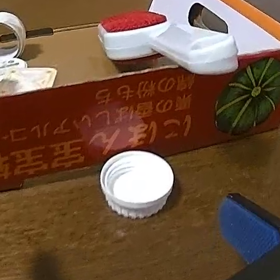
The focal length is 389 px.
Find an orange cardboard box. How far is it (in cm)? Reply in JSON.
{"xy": [47, 150], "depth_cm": 21.8}
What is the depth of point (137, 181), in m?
0.216
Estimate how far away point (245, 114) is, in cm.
24.9
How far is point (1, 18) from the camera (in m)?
0.347
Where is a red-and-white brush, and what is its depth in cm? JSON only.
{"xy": [167, 44], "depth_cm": 21.9}
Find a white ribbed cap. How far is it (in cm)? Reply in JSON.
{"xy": [136, 183], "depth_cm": 21.4}
